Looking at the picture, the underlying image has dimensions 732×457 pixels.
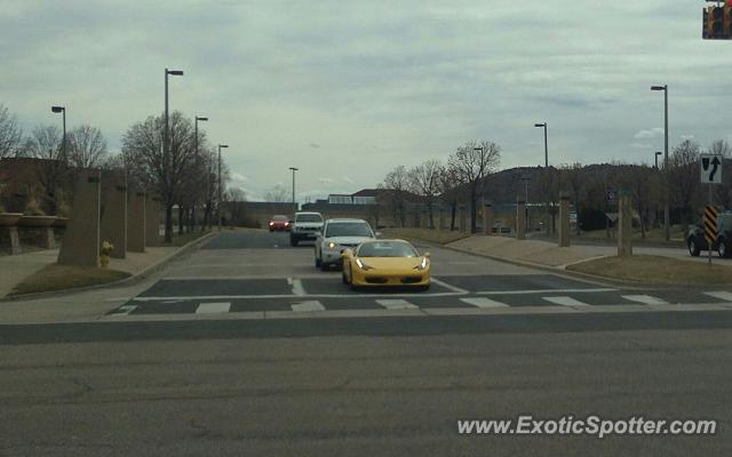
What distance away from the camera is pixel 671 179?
50.2 m

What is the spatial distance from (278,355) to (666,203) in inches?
1636

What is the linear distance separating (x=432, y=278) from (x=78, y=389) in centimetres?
1675

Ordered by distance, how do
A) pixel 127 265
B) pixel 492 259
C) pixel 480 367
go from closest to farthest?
pixel 480 367
pixel 127 265
pixel 492 259

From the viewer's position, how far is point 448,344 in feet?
40.8

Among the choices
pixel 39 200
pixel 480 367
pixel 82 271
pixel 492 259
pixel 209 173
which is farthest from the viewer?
pixel 209 173

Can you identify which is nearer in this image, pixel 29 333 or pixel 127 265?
pixel 29 333

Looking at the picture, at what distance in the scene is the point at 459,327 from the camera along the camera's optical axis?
14.4m

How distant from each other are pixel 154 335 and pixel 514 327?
5552mm

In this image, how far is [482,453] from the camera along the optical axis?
22.2 feet

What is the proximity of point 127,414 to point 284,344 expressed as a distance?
4564mm

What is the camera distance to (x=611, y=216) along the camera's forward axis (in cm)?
5141

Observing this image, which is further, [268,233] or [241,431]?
[268,233]

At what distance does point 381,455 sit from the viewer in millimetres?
6738

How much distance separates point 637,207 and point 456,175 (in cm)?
1380

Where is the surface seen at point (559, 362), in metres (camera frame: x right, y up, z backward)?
(2.29, -1.59, -10.80)

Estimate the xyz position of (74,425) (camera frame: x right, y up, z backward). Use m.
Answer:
(-2.46, -1.67, -7.74)

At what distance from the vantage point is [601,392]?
893cm

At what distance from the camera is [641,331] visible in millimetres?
13625

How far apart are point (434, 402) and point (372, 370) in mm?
1891

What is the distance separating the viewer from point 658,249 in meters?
41.9

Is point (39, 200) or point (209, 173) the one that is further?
point (209, 173)

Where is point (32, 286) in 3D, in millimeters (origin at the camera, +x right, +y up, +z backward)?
(-7659, -1327, -21000)
